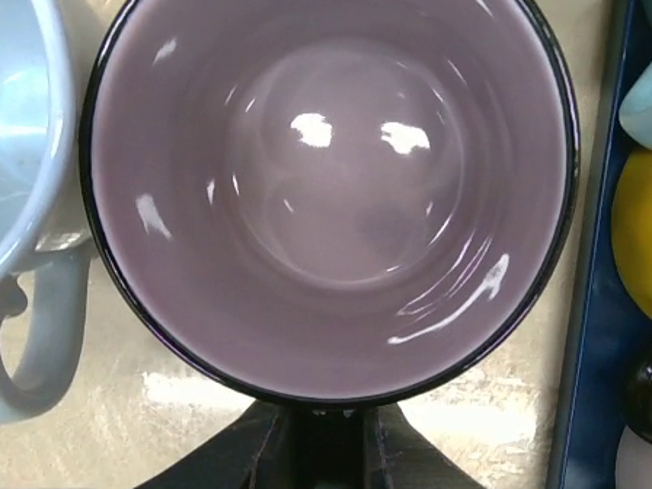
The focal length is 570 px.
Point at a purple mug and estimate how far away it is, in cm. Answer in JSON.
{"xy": [331, 128], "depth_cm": 11.4}
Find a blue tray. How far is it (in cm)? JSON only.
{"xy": [609, 332], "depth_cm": 19.2}
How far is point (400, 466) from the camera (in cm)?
8.7
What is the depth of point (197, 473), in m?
0.084
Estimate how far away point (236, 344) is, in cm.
10.9
